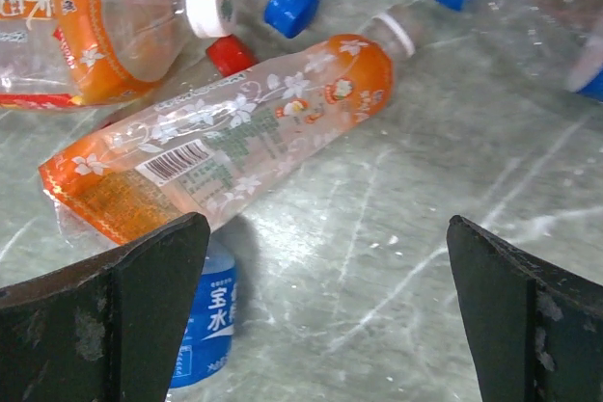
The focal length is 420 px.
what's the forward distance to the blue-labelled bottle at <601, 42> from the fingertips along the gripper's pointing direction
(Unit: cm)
about 9.9 centimeters
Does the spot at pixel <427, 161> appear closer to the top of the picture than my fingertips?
yes
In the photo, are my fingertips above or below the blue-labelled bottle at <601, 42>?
below
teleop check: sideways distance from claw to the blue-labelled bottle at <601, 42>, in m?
0.133 meters right
